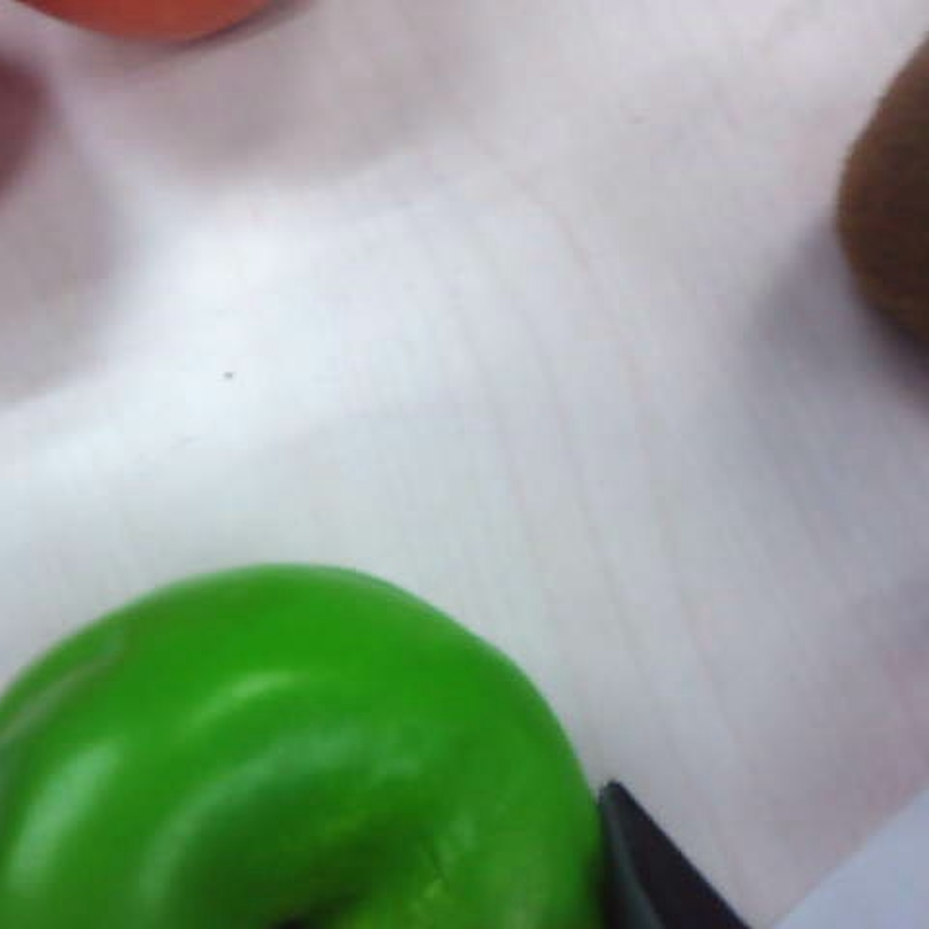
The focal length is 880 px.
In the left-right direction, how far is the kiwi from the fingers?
Right: 8.5 cm
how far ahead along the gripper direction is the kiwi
6.6 cm
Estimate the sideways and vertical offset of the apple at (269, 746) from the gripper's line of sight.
Right: 0.2 cm / up: 1.7 cm
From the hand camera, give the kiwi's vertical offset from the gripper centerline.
Up: 5.1 cm
